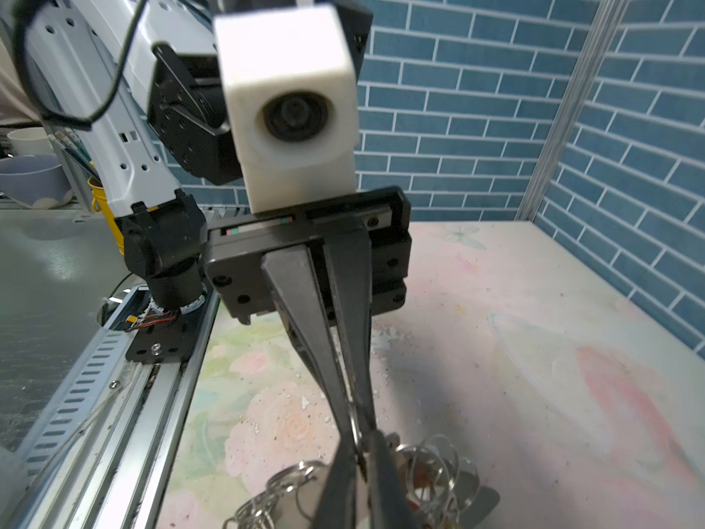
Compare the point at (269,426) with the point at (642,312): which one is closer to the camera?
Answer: The point at (269,426)
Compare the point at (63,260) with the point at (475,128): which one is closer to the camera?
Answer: The point at (63,260)
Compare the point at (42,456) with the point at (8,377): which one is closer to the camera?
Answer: The point at (42,456)
